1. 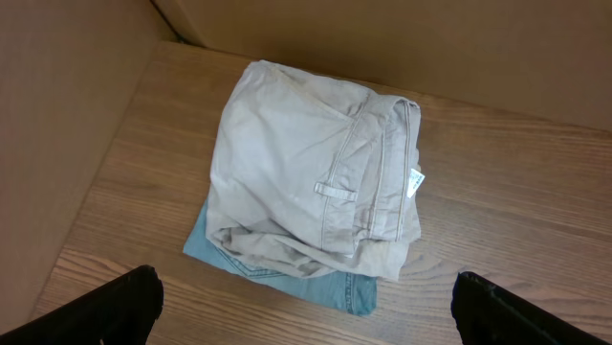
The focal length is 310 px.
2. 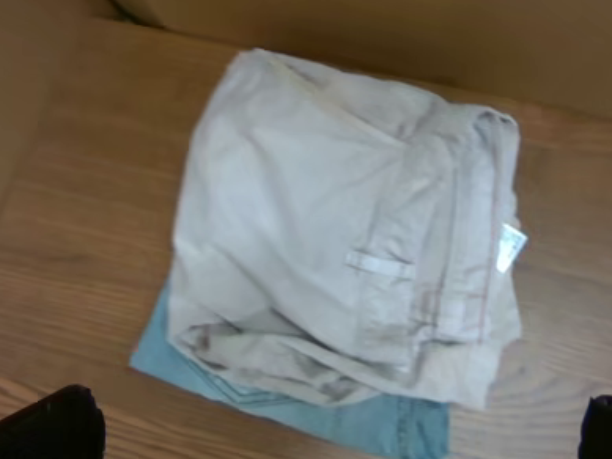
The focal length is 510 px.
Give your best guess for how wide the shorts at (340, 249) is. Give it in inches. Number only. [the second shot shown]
11.4
